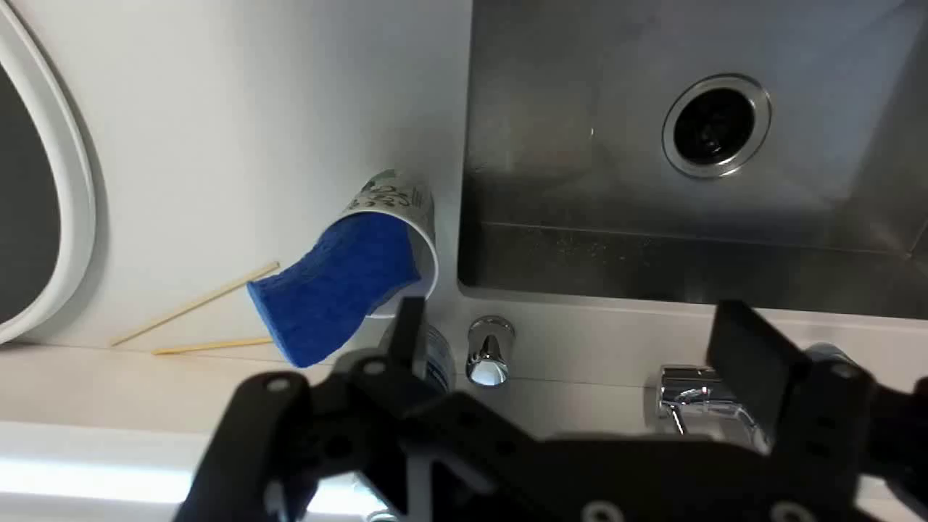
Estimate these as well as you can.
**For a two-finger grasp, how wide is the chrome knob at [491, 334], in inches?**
Somewhere near 1.5 inches.

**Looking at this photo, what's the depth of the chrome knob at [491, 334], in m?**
It's roughly 0.508 metres from the lens.

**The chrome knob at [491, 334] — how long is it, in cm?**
around 7.0 centimetres

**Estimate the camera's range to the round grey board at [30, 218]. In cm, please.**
The round grey board at [30, 218] sits about 45.6 centimetres away.

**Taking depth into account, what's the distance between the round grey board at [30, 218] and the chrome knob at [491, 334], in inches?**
The distance is about 16.3 inches.

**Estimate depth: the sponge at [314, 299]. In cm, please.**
Estimated at 33.9 centimetres.

